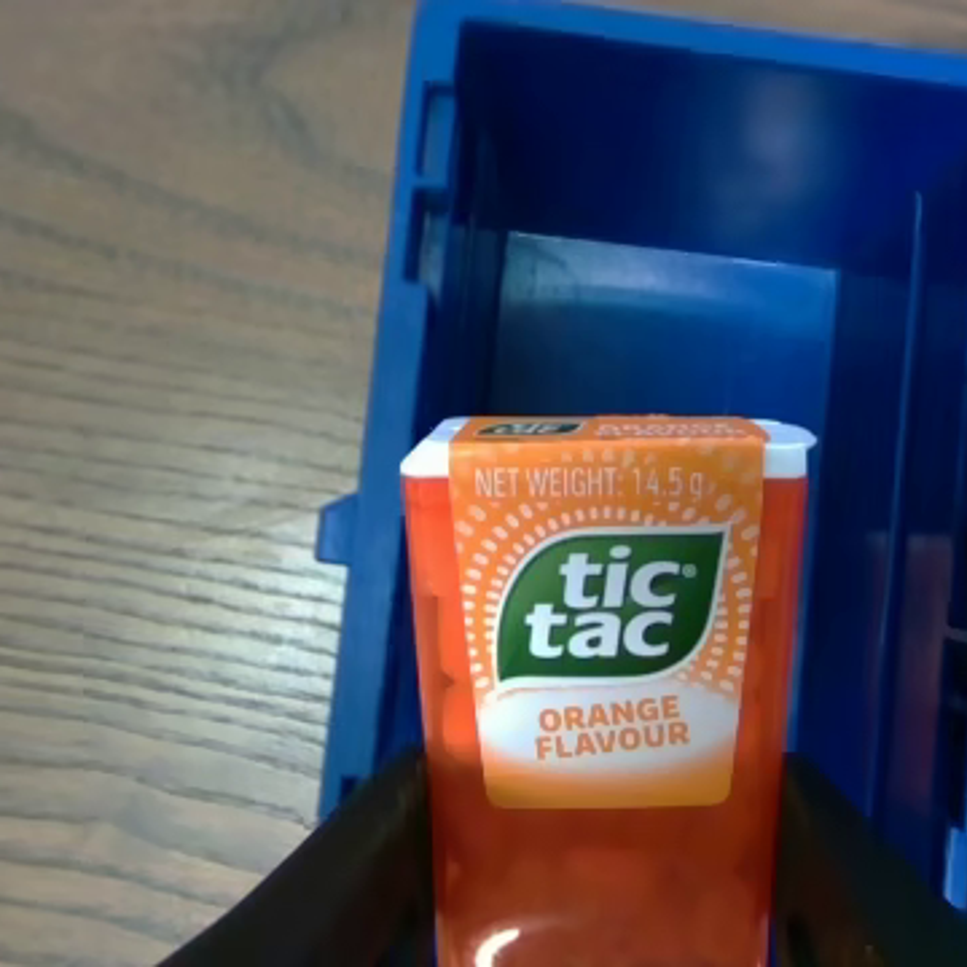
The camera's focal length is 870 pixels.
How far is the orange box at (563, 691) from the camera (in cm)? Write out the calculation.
Actual size ~ 3.5 cm
Edges: (423, 691), (788, 691)
Size in pixels = 788 - 423 = 365 px
Distance from the camera = focal length * actual size / size in pixels = 870 * 3.5 / 365 = 8.3 cm
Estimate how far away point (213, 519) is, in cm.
20.1
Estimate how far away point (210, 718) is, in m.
0.197
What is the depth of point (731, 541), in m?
0.081
